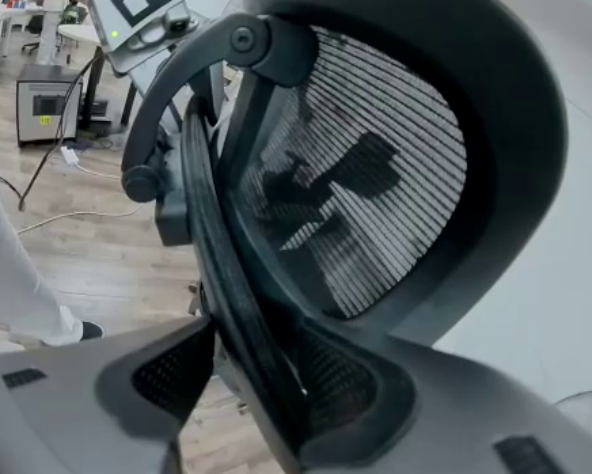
Input: How much farther away does the point at <129, 212> sit than the point at <106, 275>?
Output: Approx. 24.7 cm.
Input: what is distance of the point at <102, 143> to the camera
Output: Approx. 100.5 cm.
Input: how much behind the point at <84, 256> is the point at <83, 126>
Output: Approx. 27.9 cm.
Input: Based on this photo, what's the distance between the point at <84, 256> and the point at <83, 126>?
Output: Approx. 121.2 cm.
Input: What distance separates the point at <98, 159> from the camera?
Output: Approx. 92.7 cm.
